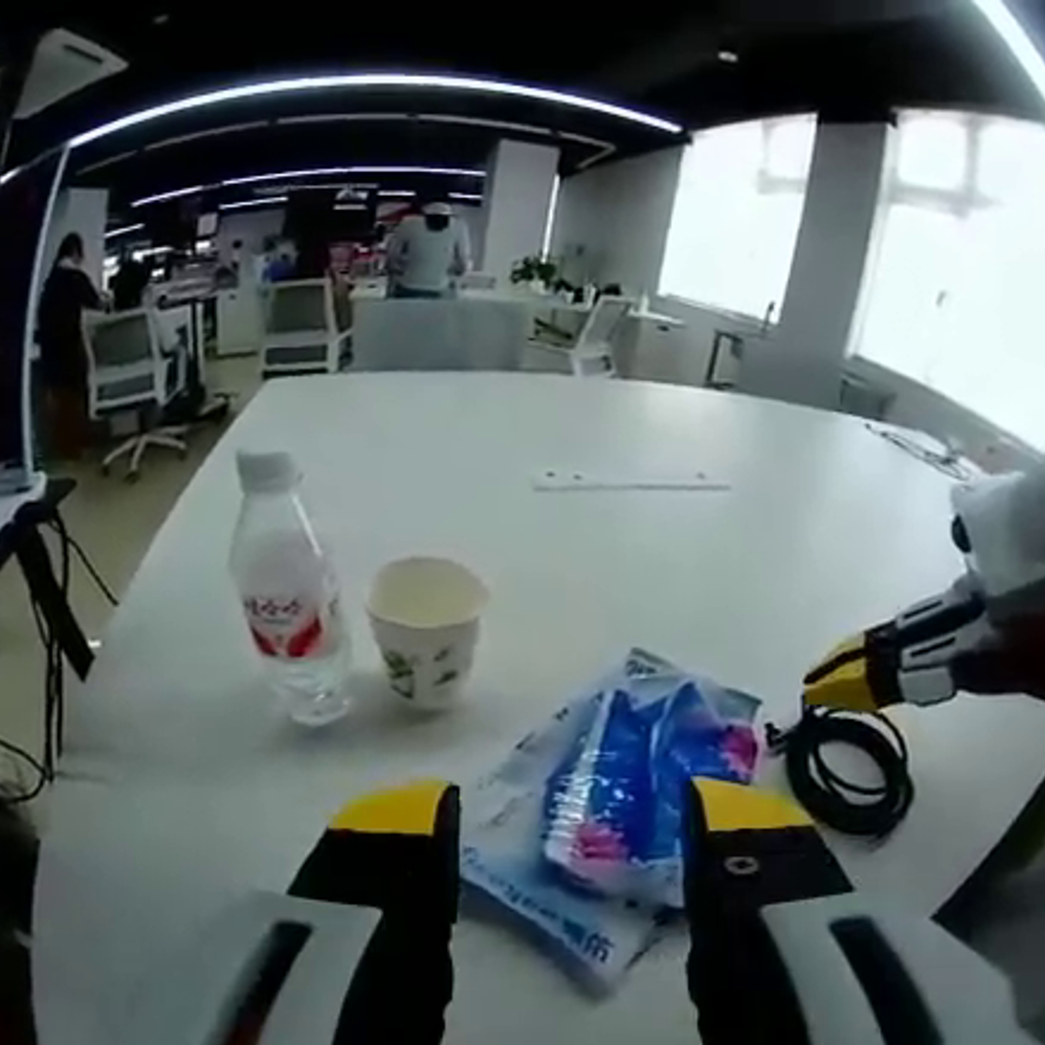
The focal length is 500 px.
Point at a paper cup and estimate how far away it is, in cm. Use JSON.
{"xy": [427, 601], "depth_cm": 30.2}
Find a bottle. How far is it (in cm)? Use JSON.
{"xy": [279, 565], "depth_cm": 21.1}
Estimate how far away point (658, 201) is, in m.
3.97
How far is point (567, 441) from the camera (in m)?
0.75
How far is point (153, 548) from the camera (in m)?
0.38
